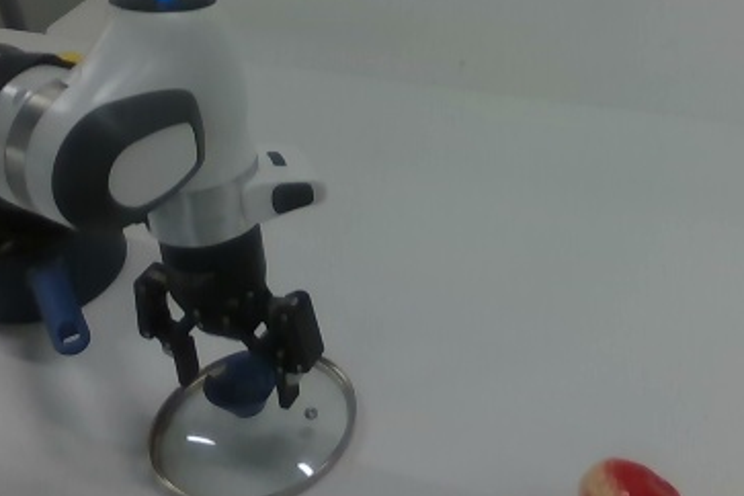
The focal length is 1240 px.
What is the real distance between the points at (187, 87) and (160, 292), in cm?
22.5
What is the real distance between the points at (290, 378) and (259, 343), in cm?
4.1
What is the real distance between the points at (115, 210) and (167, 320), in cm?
24.8
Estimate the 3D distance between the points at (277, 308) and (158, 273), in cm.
10.9
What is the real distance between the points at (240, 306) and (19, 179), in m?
0.222
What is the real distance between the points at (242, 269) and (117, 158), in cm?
17.7
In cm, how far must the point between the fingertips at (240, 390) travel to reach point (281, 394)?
5.0
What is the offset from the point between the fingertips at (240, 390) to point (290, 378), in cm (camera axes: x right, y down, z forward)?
4.4, -1.7, -4.2
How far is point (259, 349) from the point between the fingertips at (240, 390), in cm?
7.7
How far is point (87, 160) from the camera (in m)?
0.745
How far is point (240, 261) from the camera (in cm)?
89.7
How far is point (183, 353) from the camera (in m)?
0.990
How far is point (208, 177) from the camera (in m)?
0.846
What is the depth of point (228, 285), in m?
0.899
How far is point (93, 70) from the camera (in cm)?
77.1
